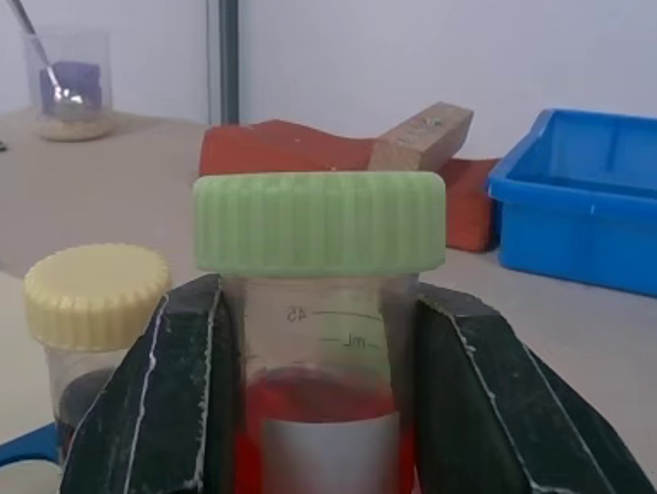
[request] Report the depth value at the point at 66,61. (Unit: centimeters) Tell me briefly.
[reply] The camera is 67.7 centimeters from the point at 66,61.
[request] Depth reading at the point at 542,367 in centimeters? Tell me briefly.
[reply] Close to 7.4 centimeters.
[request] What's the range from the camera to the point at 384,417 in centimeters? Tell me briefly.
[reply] 8.6 centimeters.
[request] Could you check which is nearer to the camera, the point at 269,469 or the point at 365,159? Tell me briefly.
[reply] The nearer one is the point at 269,469.
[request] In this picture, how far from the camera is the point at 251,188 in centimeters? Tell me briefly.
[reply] The depth is 7.7 centimeters.
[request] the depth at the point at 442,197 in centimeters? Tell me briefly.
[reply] Depth: 8.1 centimeters.
